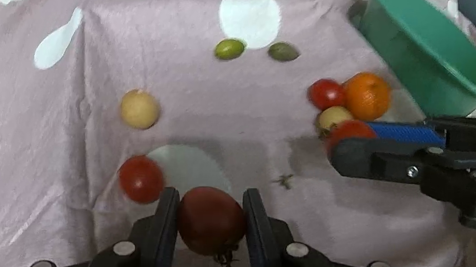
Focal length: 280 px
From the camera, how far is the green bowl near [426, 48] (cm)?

18.7 cm

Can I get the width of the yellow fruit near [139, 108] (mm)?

29 mm

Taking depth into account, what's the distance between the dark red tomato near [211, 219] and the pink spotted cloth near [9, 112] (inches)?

7.5 in

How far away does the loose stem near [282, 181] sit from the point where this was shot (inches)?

7.3 in

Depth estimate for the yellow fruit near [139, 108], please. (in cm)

18.2 cm

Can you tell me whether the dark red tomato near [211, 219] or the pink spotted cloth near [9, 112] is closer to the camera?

the dark red tomato

